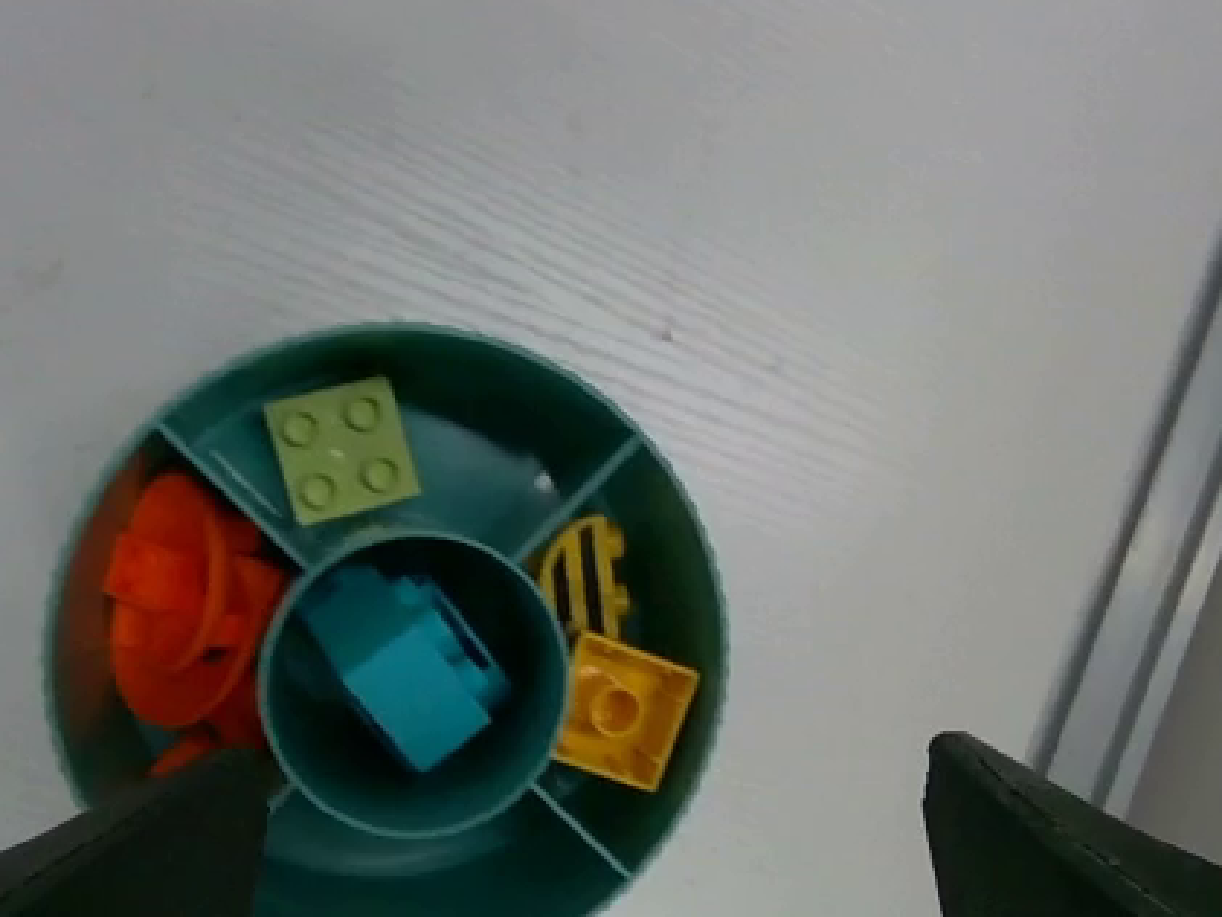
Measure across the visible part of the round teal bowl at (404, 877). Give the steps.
Actual size ≈ 14.8 cm
Edge pixels: (154, 418), (635, 873)
Size in pixels = √((635 - 154)² + (873 - 418)²) = 662 px
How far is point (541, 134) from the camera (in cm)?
33.9
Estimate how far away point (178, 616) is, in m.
0.28
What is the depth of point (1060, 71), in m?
0.38
